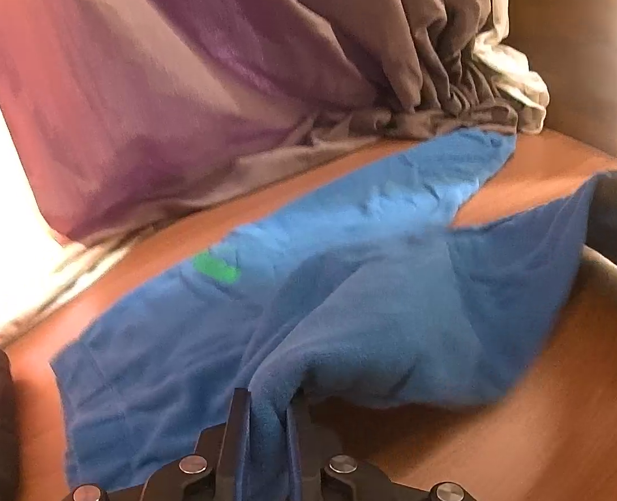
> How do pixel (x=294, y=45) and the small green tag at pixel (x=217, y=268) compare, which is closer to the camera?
It's the small green tag at pixel (x=217, y=268).
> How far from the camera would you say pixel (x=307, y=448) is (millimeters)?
About 76 mm from the camera.
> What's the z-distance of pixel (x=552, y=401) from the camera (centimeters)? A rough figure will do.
It's 15 cm away.
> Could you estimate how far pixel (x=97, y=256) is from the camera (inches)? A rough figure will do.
It's roughly 16 in from the lens.
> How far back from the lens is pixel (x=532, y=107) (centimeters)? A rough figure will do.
Maybe 46 cm.
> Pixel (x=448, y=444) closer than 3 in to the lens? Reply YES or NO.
NO
